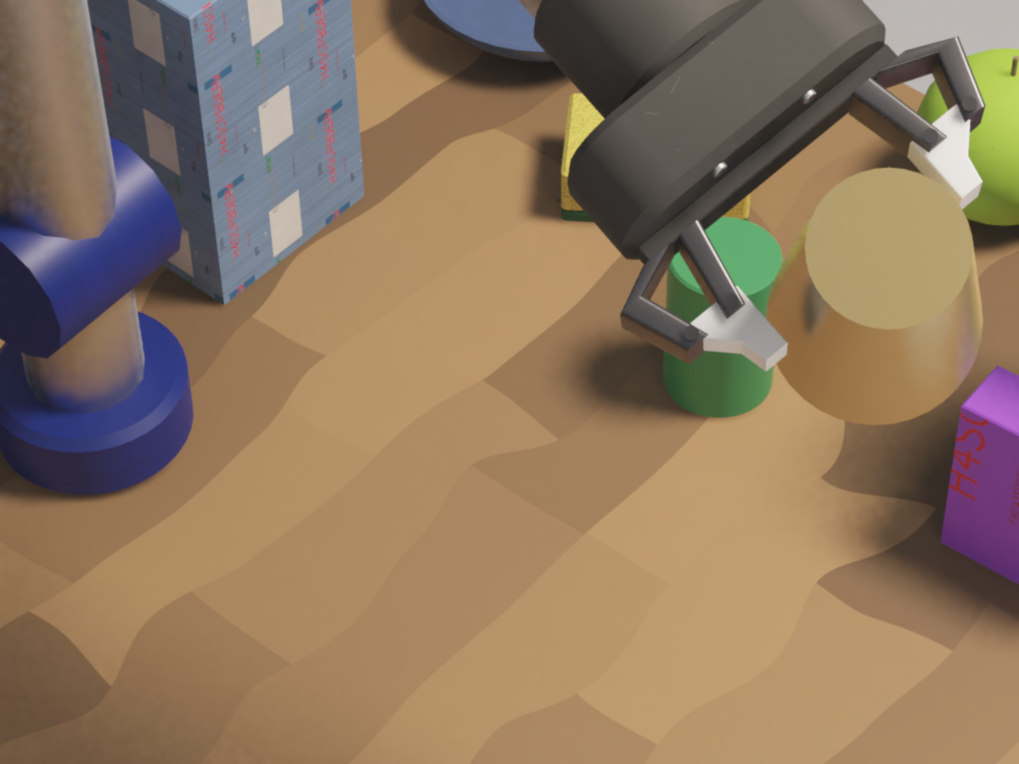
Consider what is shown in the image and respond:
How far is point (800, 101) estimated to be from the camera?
853 mm

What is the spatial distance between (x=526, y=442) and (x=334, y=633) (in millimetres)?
128

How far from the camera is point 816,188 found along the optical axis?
1348 millimetres

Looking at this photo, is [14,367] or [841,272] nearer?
[841,272]

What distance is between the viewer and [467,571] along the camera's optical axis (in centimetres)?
119.7

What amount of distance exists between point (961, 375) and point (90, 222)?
1.296 ft

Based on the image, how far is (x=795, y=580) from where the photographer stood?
119.2 cm

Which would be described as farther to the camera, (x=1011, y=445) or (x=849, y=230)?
(x=1011, y=445)

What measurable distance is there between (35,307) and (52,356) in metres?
0.05

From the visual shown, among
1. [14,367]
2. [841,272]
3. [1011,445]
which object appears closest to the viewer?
[841,272]

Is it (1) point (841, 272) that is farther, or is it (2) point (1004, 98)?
(2) point (1004, 98)

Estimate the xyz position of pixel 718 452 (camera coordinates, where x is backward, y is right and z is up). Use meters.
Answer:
(-1.239, 0.089, -0.030)

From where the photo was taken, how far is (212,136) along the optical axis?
123.0cm

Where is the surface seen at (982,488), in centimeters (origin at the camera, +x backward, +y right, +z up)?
(-116.4, 18.9, -4.3)

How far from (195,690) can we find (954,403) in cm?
35.0

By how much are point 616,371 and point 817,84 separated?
43.1 centimetres

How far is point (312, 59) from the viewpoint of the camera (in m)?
1.26

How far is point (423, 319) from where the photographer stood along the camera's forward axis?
1294 mm

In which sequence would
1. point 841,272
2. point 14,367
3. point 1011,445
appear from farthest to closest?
point 14,367, point 1011,445, point 841,272

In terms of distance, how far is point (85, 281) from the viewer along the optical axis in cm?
114.3

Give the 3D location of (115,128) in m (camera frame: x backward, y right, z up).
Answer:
(-1.273, -0.172, 0.111)

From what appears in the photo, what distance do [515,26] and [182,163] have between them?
0.775 feet

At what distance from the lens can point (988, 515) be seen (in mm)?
1173
